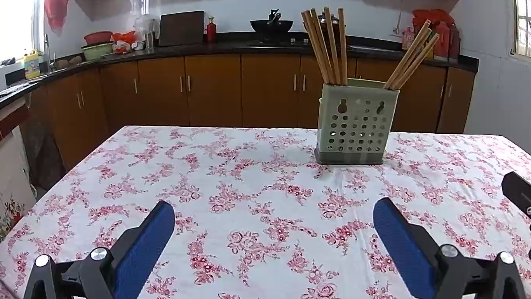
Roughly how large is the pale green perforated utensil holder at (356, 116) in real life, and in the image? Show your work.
Actual size ≈ 15.6 cm
Edge pixels: (353, 164), (361, 79)
Size in pixels = √((361 − 353)² + (164 − 79)²) = 85 px
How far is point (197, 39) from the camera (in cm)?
189.1
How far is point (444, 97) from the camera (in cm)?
155.7
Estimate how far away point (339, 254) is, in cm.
23.7
